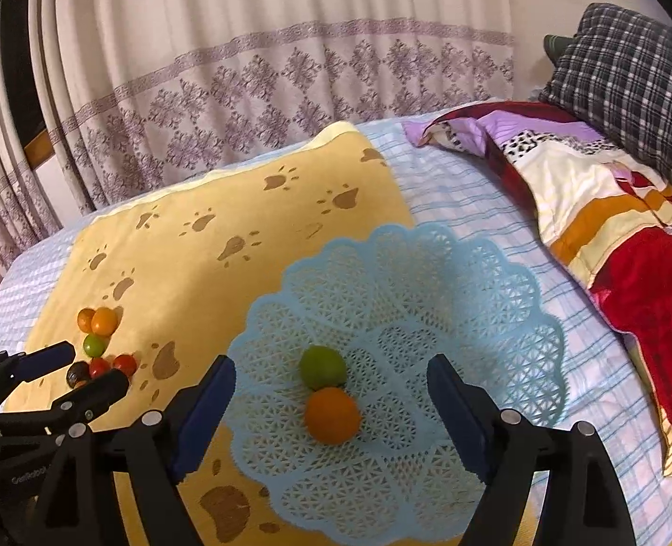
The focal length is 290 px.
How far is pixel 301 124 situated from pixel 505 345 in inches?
32.93

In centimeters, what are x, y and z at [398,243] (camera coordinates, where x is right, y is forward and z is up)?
(4.8, 21.9, 2.3)

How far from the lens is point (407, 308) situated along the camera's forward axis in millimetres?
224

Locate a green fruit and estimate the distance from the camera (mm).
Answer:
[323, 373], 186 mm

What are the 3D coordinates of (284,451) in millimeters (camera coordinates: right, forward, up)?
(-32, 156, -113)

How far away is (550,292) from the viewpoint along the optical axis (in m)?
0.214

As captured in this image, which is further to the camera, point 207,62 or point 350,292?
point 207,62

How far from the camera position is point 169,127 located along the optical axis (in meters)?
0.720

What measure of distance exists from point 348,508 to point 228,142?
89.1 centimetres

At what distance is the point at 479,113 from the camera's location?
1.115 feet

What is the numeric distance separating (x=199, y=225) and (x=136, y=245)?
12.9cm

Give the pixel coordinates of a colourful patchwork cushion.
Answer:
[614,238]

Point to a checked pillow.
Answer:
(633, 79)

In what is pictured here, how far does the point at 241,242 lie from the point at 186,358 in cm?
16.1

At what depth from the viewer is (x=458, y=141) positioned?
0.385 m

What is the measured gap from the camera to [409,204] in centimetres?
34.8

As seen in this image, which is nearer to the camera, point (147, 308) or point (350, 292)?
point (350, 292)

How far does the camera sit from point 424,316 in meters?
0.216

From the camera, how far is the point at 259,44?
58.2cm

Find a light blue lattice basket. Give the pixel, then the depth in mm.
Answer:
(426, 304), 217 mm

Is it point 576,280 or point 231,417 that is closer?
point 231,417

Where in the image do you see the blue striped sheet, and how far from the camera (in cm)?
(473, 201), 33.5 cm

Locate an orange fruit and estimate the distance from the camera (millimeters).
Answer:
[332, 416], 158 millimeters
